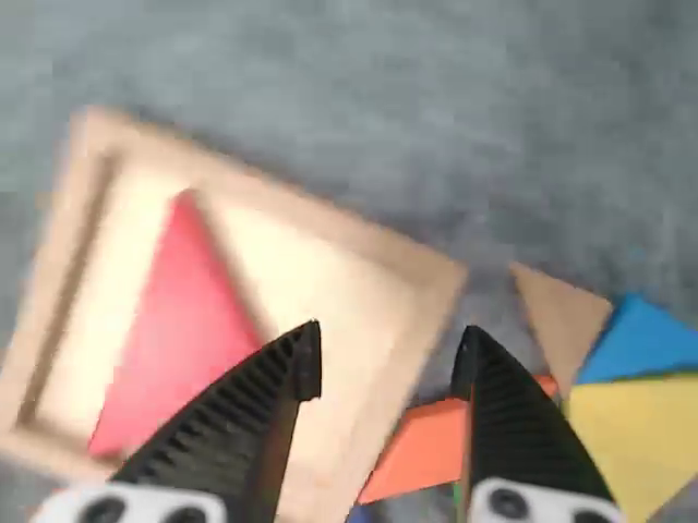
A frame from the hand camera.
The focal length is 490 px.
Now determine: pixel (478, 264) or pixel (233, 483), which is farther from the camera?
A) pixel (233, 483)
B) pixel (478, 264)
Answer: B
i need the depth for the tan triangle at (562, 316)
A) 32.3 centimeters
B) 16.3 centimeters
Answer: B
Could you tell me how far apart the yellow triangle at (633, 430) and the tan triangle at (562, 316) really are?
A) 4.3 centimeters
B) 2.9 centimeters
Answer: A
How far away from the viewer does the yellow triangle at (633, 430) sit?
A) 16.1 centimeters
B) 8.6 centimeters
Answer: A
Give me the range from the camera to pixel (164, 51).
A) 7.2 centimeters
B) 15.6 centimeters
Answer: B
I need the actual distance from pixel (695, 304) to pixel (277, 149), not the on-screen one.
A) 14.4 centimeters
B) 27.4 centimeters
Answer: A
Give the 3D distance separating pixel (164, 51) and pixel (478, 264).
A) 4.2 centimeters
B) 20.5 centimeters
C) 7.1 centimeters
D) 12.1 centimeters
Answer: D
